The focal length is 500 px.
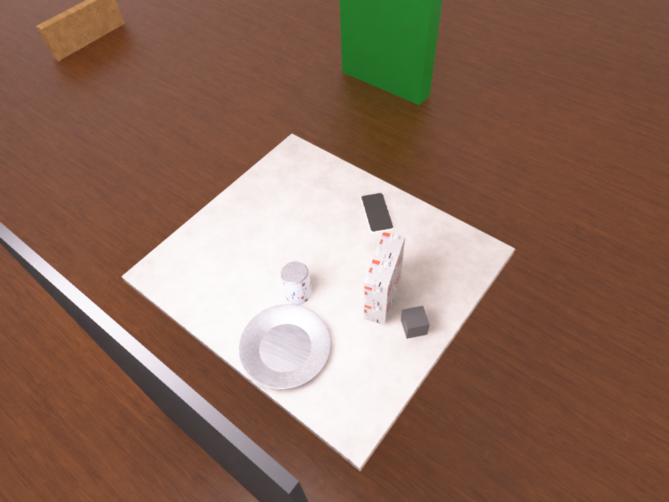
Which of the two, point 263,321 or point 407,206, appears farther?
point 407,206

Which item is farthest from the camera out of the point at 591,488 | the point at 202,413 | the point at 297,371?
the point at 591,488

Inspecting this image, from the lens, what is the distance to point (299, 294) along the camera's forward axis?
4.396ft

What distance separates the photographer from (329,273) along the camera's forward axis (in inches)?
56.68

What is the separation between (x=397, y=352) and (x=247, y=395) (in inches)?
40.00

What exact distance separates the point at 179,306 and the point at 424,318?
2.190 feet

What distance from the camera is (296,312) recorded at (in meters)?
1.353

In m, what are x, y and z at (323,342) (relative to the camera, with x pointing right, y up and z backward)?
(-0.029, -0.235, -1.297)

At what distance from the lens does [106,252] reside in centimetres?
256.4

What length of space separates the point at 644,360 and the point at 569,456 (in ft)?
1.831

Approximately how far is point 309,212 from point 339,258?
199 millimetres

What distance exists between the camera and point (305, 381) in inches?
48.53

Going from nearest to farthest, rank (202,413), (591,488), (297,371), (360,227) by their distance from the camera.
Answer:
(202,413) < (297,371) < (360,227) < (591,488)

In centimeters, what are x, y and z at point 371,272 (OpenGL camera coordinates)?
(8.9, -5.1, -121.3)

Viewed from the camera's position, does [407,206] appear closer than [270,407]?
Yes

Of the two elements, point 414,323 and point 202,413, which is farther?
point 414,323

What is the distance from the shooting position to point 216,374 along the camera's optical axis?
2.150 m

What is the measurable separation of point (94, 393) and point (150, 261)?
97.0 centimetres

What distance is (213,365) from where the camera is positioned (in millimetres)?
2176

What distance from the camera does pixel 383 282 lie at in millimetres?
1195

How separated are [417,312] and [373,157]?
1735 mm

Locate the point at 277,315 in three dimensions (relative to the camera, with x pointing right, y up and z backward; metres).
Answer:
(-0.154, -0.171, -1.353)

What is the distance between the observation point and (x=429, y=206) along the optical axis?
5.152 feet
